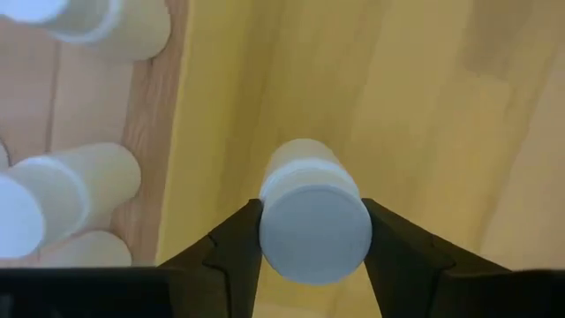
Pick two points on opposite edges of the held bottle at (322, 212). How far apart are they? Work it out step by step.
Real size ≈ 3.3 cm
Edge pixels: (262, 212), (368, 212)
Size in pixels = 368 - 262 = 106 px
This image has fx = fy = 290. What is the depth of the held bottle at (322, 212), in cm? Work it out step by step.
Distance from the camera = focal length * real size / size in pixels = 290 * 3.3 / 106 = 9.0 cm
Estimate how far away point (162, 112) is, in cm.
17.1
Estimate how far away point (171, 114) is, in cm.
17.1
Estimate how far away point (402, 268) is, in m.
0.072
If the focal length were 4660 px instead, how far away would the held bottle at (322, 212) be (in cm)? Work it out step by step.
Distance from the camera = focal length * real size / size in pixels = 4660 * 3.3 / 106 = 145.1 cm
